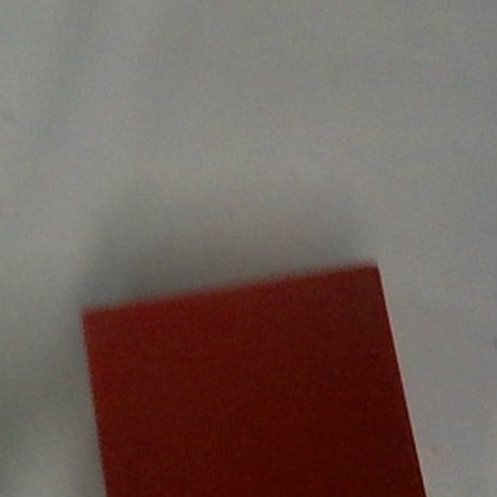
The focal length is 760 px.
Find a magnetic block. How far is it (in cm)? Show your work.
Location: (259, 441)
Edge pixels: (103, 466), (409, 422)
Apparent size = sqrt((409 - 103)^2 + (466 - 422)^2) = 309 px
Real size ≈ 3.5 cm
Depth = focal length * real size / apparent size = 760 * 3.5 / 309 = 8.6 cm
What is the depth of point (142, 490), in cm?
8.5
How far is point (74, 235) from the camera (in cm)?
12.5
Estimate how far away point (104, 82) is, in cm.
13.0
